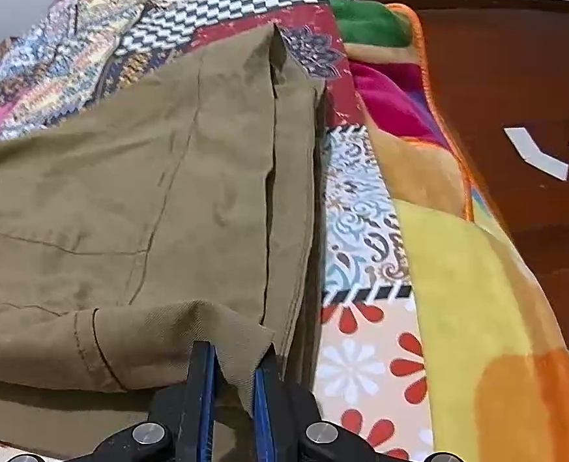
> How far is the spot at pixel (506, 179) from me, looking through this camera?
92.1 cm.
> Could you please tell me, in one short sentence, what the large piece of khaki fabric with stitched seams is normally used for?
It looks like a garment, which is normally used for wearing.
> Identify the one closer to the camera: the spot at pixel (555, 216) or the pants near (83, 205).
The pants near (83, 205).
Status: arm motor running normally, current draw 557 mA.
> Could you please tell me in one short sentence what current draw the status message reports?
The reported current draw is 557 mA.
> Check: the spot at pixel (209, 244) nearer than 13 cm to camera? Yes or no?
No.
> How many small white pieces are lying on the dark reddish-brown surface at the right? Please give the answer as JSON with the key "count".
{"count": 1}
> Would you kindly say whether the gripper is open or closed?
Closed or nearly closed
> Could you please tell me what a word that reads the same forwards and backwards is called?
A palindrome
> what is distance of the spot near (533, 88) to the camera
113.7 cm.
